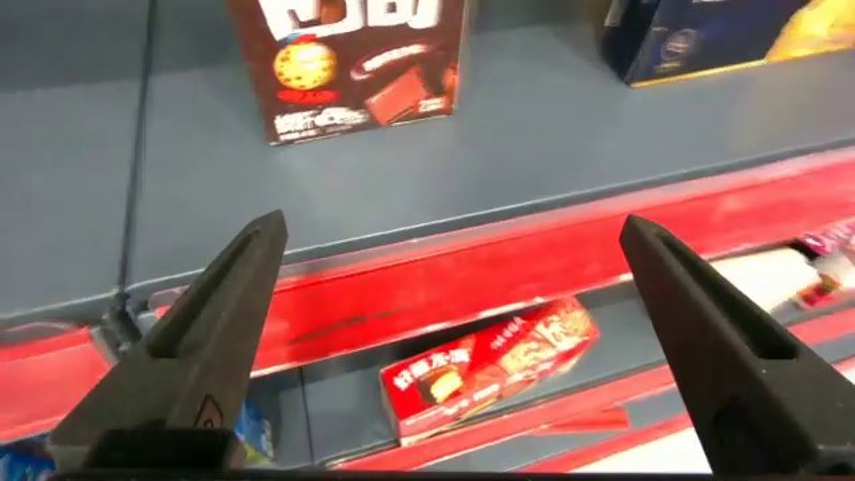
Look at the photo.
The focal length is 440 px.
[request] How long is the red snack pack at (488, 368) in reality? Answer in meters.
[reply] Roughly 0.240 m.
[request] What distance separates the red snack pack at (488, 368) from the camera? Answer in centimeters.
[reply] Roughly 46.0 cm.
